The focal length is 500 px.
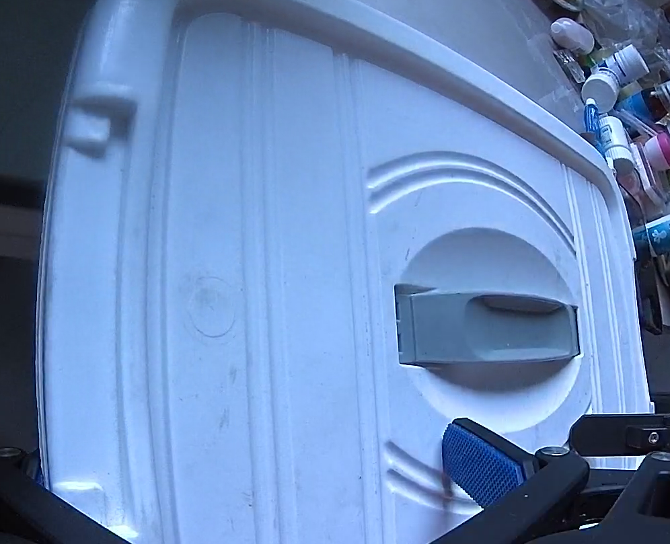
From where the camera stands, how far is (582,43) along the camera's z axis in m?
0.606

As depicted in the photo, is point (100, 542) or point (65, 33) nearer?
point (100, 542)

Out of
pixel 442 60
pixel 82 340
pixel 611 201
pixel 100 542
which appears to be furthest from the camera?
pixel 611 201

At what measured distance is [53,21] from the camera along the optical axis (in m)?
0.161

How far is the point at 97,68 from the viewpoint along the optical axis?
10.5 centimetres

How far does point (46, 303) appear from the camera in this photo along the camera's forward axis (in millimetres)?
90

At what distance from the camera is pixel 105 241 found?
0.332ft

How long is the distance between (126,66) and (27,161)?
0.206 feet

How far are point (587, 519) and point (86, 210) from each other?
0.125 metres

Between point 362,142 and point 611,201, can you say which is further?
point 611,201

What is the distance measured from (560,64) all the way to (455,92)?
484mm

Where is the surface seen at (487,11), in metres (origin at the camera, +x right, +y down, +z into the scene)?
(0.166, -0.275, 0.467)

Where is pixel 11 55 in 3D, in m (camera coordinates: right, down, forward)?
(-0.116, -0.083, 0.146)

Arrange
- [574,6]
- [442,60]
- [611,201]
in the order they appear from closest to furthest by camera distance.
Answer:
[442,60] → [611,201] → [574,6]

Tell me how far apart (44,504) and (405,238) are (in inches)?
5.07

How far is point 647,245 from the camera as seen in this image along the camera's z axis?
0.544 meters

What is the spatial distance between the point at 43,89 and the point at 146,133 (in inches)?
3.11

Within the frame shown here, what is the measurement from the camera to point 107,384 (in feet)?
0.308

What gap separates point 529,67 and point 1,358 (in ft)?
2.912

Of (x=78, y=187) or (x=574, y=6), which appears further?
(x=574, y=6)

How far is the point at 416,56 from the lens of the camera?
18.4 centimetres

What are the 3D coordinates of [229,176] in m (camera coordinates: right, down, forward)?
(-0.027, -0.025, 0.128)

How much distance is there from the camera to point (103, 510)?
8.5 centimetres
